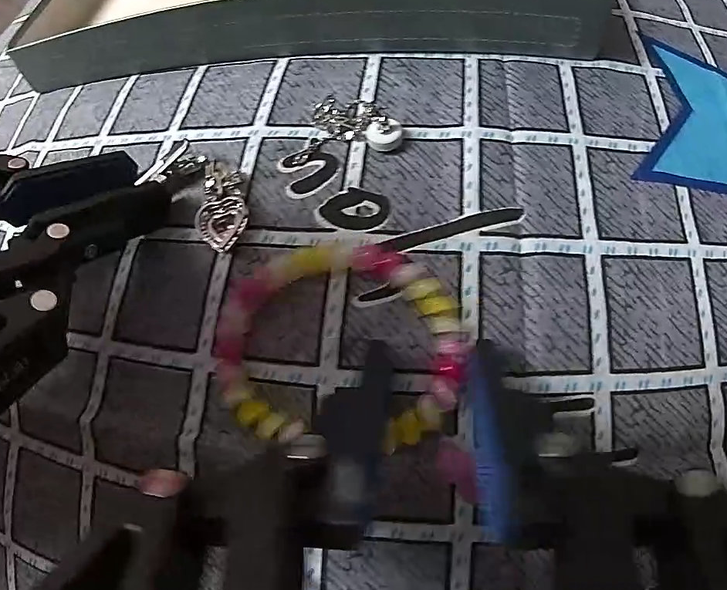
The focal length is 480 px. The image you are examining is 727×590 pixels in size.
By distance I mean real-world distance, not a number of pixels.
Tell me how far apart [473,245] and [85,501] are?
152 millimetres

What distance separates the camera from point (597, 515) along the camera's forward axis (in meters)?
0.063

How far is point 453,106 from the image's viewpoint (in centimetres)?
16.0

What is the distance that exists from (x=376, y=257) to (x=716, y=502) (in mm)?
112

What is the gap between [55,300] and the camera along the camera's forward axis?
9.9 cm

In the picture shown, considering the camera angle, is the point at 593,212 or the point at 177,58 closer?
the point at 593,212

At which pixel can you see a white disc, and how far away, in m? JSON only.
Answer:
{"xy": [387, 137], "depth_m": 0.152}

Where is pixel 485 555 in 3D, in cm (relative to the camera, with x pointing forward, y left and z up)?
(11.0, -3.0, -7.0)

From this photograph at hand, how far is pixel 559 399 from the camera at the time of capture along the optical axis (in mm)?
121

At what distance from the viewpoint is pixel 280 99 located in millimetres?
171

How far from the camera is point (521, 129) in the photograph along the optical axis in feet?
0.503

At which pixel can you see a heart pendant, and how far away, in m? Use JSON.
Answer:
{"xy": [221, 217], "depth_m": 0.152}

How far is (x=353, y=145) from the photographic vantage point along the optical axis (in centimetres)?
15.9

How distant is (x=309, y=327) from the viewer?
13.8cm

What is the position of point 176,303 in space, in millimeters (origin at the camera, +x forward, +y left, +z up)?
(147, 61, -4)

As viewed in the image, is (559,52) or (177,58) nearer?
(559,52)

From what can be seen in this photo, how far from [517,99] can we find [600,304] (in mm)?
83

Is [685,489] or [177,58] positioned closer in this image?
[685,489]

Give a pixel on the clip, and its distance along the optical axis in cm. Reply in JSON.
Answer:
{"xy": [170, 167], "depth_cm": 16.6}

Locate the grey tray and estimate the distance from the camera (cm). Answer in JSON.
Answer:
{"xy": [316, 28], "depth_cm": 16.4}

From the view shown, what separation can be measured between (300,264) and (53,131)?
156 mm
